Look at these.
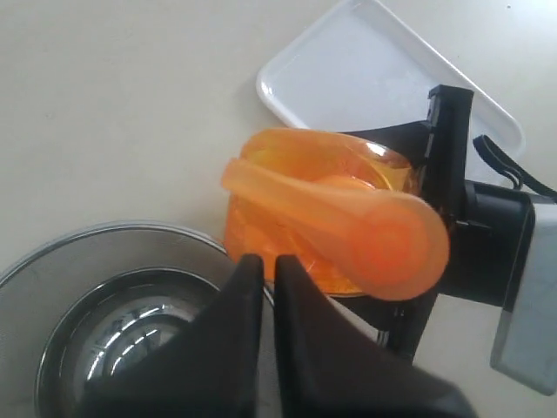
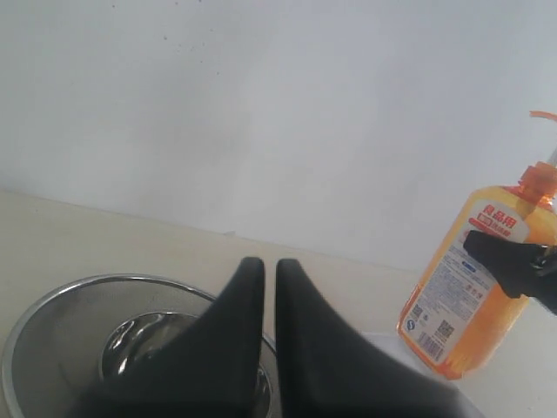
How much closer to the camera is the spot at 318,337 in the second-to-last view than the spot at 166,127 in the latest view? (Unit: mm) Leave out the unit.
549
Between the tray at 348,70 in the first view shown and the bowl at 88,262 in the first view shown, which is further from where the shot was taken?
tray
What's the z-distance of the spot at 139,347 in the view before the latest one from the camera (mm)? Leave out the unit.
283
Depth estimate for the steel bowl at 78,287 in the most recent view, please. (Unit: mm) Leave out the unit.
350
